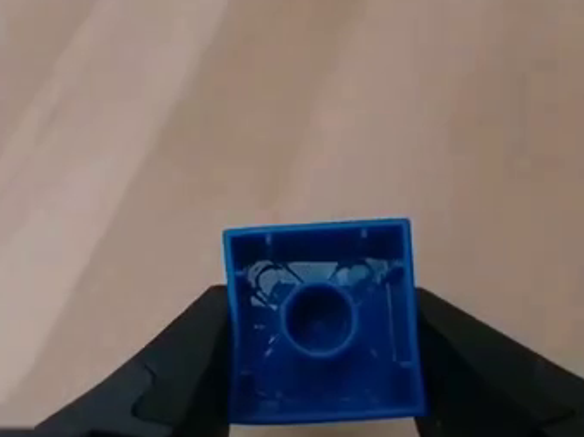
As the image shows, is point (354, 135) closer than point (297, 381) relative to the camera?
No

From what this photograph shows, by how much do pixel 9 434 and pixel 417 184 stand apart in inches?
6.21

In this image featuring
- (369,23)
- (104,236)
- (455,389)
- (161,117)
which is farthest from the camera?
(369,23)

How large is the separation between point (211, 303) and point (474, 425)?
0.147 ft

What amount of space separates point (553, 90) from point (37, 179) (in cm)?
17.7

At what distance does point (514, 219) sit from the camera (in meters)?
0.176

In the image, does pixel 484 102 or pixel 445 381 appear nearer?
pixel 445 381

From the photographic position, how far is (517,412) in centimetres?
6.3

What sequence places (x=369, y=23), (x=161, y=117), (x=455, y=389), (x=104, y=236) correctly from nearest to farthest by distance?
1. (x=455, y=389)
2. (x=104, y=236)
3. (x=161, y=117)
4. (x=369, y=23)

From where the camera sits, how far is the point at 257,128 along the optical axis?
0.610 ft

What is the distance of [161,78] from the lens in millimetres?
193

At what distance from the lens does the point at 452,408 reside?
0.078m

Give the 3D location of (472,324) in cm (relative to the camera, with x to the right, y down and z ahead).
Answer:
(2.8, 1.6, 8.8)

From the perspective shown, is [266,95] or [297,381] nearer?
[297,381]

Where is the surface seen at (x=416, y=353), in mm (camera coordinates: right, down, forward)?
(20, 21, 89)

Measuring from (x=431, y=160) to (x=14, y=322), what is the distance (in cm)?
13.6

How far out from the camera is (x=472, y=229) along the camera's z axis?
17.4 cm

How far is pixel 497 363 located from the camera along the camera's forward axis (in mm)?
74

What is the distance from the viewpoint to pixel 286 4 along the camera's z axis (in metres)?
0.212

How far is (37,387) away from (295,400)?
0.283 feet

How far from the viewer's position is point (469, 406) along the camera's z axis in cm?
7.3

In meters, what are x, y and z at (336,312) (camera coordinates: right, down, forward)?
(0.008, 0.016, 0.097)

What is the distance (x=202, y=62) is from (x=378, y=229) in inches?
4.81
